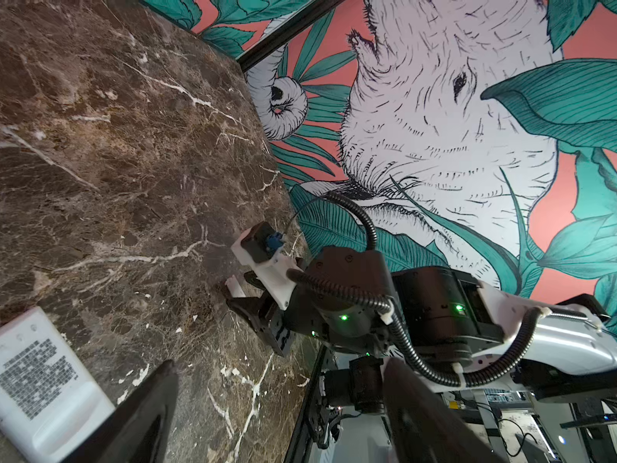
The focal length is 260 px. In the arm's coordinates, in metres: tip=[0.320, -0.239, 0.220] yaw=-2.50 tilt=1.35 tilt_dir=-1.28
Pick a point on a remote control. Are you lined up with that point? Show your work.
Remote control: pixel (32, 385)
Spot straight below the gripper: (33, 413)
Gap right in the picture ≈ -0.008 m
Gap up in the picture ≈ 0.014 m
Picture right, in the arm's axes = (cos(yaw), sin(yaw)) = (cos(-2.50), sin(-2.50)) = (-0.801, -0.598)
Picture up, in the arm's axes = (-sin(yaw), cos(yaw)) = (0.598, -0.801)
Move = gap right * picture right + gap up * picture up = -0.008 * (-0.801, -0.598) + 0.014 * (0.598, -0.801) = (0.015, -0.006) m
New position = tip + move = (0.320, -0.239) + (0.015, -0.006) = (0.335, -0.245) m
Distance to move = sqrt(0.015^2 + (-0.006)^2) = 0.016 m
Lined up (within 0.02 m)? 0.016 < 0.02, so yes
